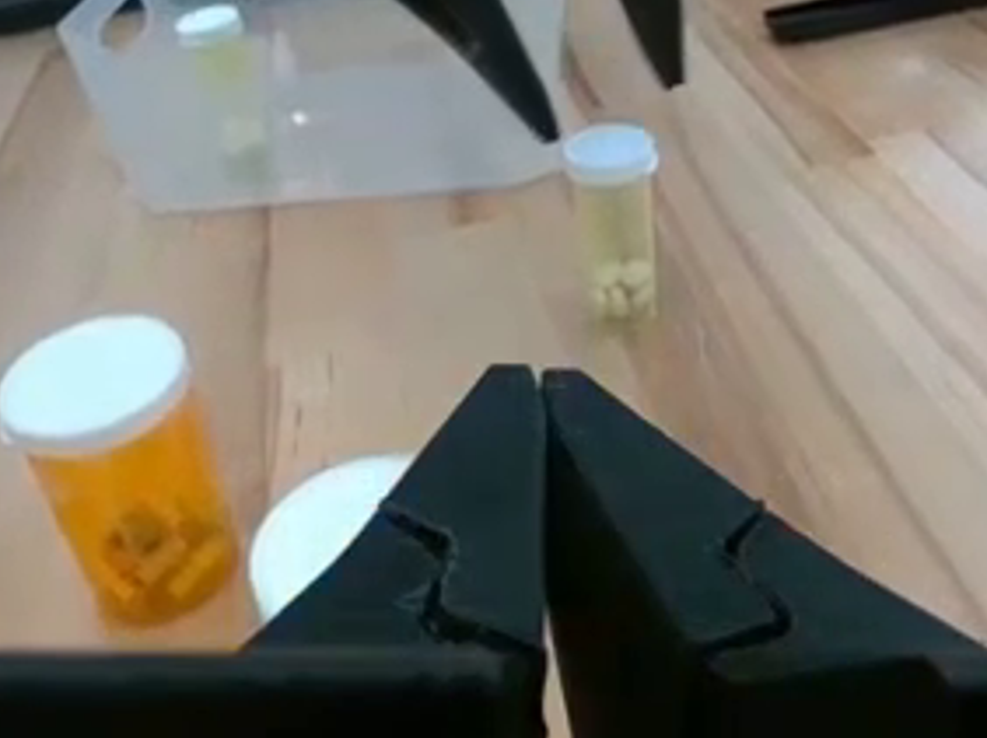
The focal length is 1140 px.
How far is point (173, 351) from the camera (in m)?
0.271
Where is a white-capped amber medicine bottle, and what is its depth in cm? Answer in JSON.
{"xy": [103, 421], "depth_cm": 25.2}
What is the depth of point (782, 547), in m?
0.070
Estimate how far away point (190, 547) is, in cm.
28.3
